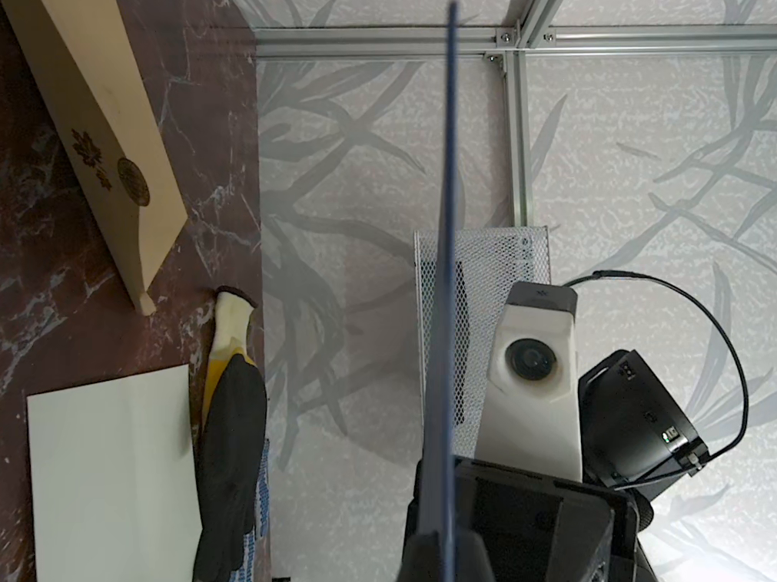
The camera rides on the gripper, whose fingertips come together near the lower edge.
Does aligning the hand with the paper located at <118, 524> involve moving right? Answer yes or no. no
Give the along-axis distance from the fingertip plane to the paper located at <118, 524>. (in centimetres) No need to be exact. 15 centimetres.
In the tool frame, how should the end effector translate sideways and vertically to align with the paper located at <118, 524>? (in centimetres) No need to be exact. Left: 20 centimetres, down: 19 centimetres.
